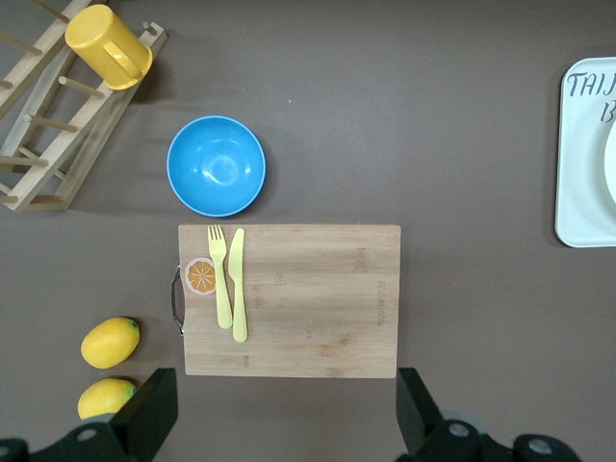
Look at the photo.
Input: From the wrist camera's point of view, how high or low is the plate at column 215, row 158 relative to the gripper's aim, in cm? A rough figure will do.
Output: up by 14
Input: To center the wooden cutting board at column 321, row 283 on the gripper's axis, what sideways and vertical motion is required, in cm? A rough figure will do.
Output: right by 3, down by 4
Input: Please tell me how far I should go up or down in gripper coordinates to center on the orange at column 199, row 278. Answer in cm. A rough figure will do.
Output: down by 4
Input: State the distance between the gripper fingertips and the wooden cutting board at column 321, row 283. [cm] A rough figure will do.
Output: 39
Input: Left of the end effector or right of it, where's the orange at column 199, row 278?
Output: left
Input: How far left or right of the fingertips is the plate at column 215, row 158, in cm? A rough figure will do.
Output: left by 13
